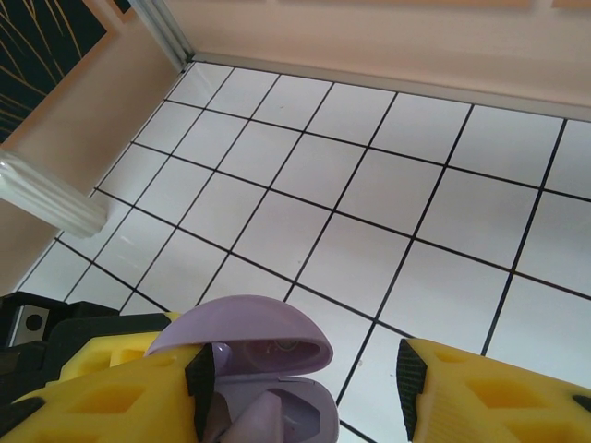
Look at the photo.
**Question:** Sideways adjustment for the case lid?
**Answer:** 0.4 inches to the left

